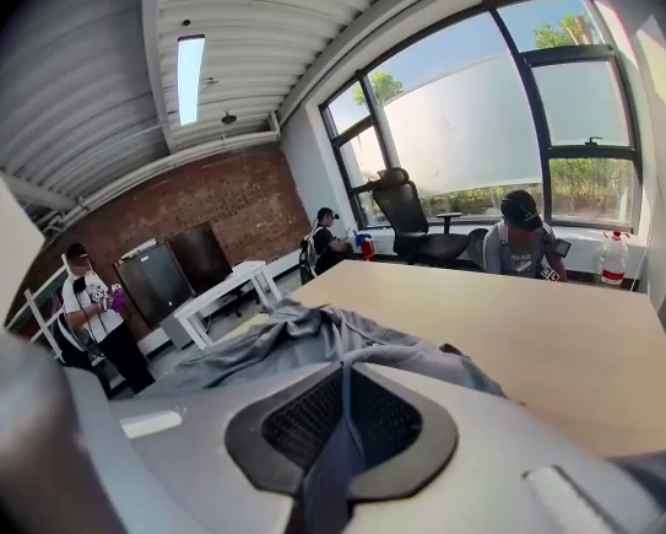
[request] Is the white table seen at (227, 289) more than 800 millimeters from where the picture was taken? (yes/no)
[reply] Yes
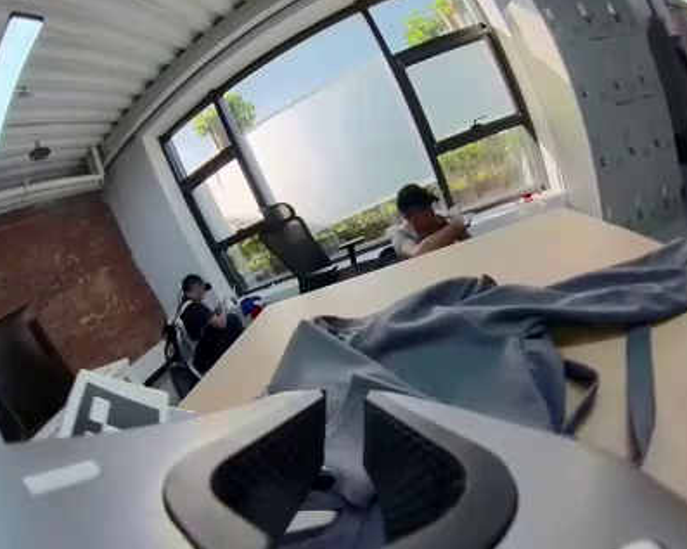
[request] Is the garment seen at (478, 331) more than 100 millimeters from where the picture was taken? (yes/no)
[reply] Yes
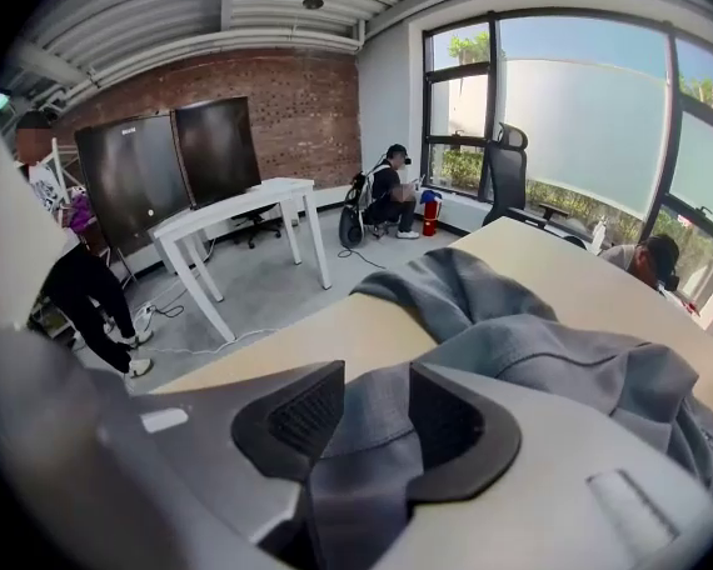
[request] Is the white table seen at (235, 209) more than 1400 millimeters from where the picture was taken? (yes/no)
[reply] No
